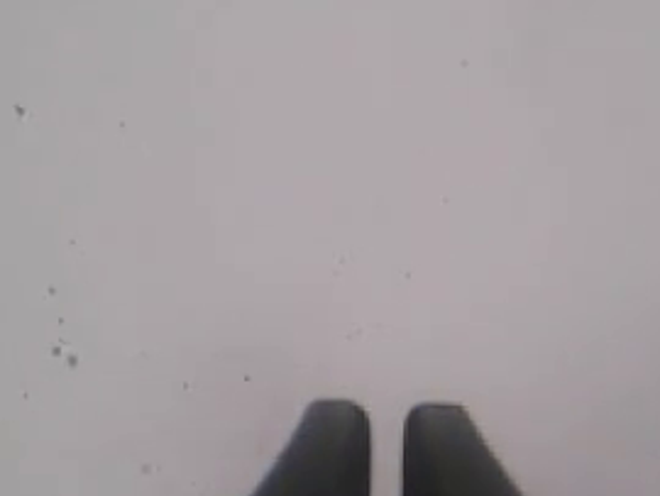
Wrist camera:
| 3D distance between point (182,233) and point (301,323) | 75 mm |
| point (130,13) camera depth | 589 mm |
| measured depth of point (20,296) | 604 mm |
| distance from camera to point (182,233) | 604 mm |
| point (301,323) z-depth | 610 mm |
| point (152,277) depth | 606 mm |
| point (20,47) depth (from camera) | 589 mm |
